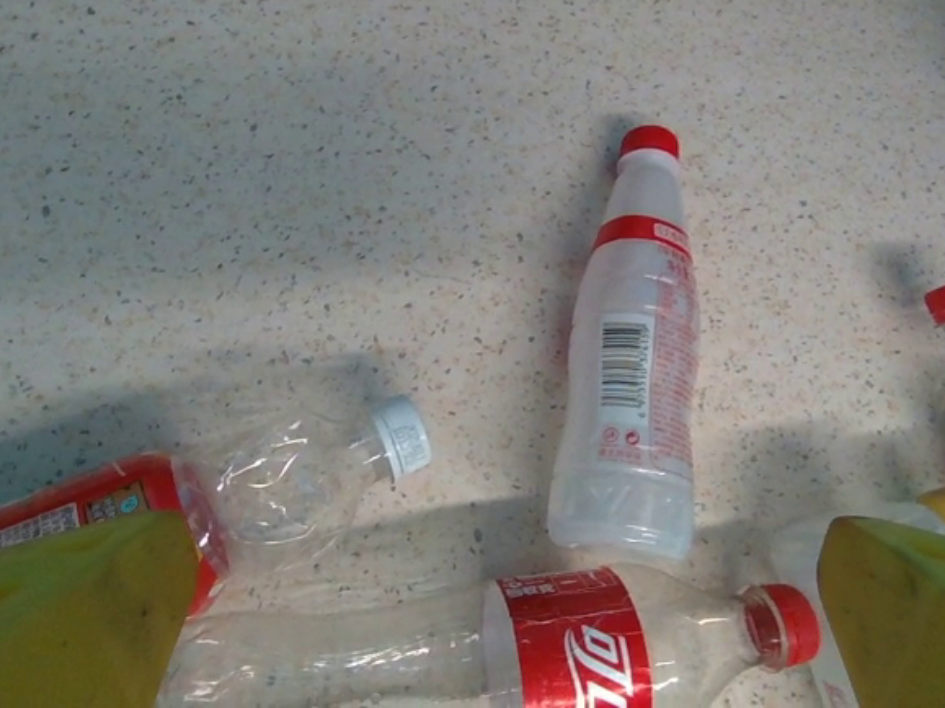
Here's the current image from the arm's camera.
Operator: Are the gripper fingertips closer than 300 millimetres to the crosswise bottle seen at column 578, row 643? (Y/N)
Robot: Y.
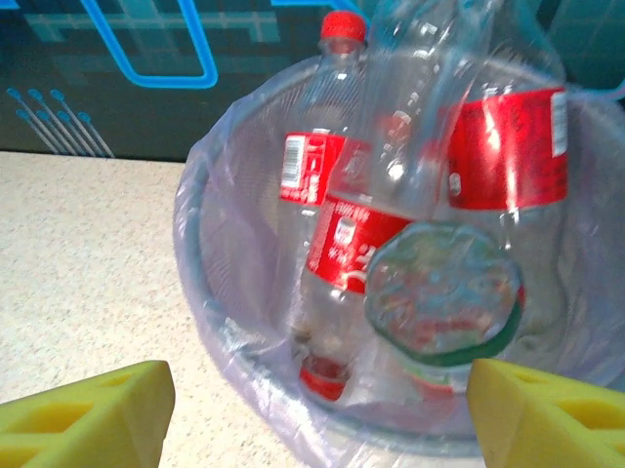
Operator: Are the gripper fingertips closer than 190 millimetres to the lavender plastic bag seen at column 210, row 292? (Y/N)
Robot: Y.
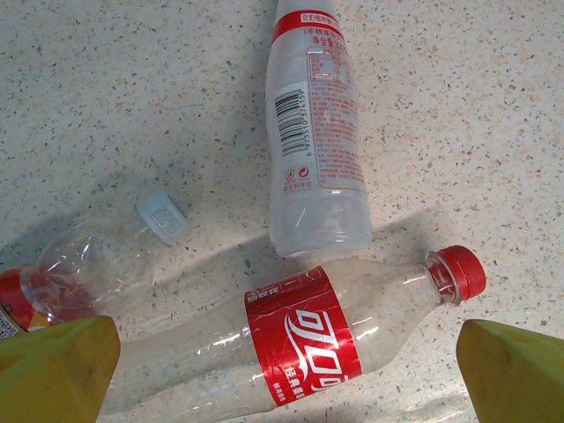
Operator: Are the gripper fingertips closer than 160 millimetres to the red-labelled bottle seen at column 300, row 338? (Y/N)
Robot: Y.
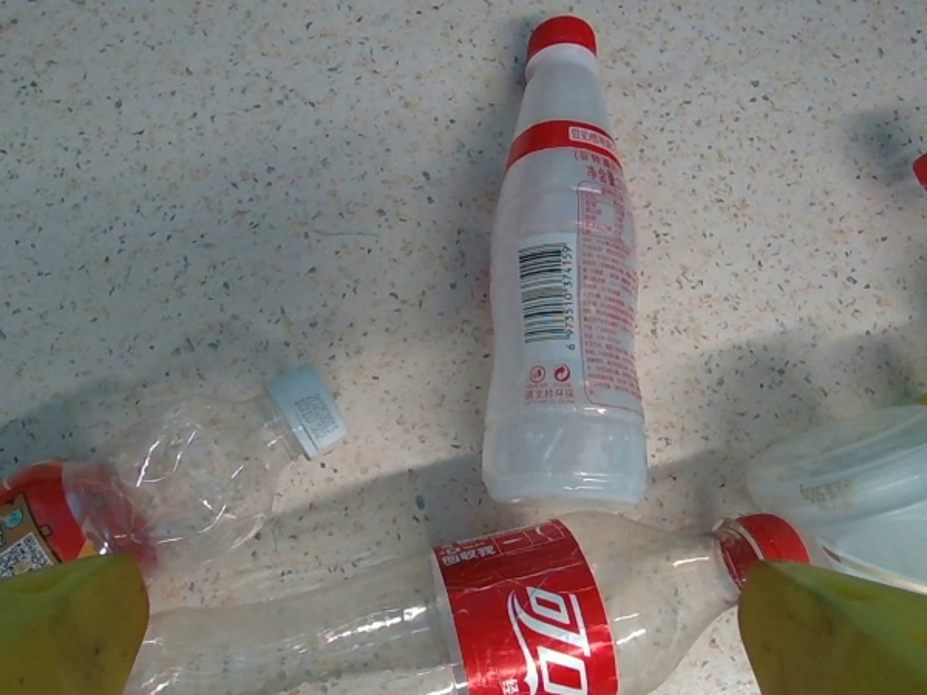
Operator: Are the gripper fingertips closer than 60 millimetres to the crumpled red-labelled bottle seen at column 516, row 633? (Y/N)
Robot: N.
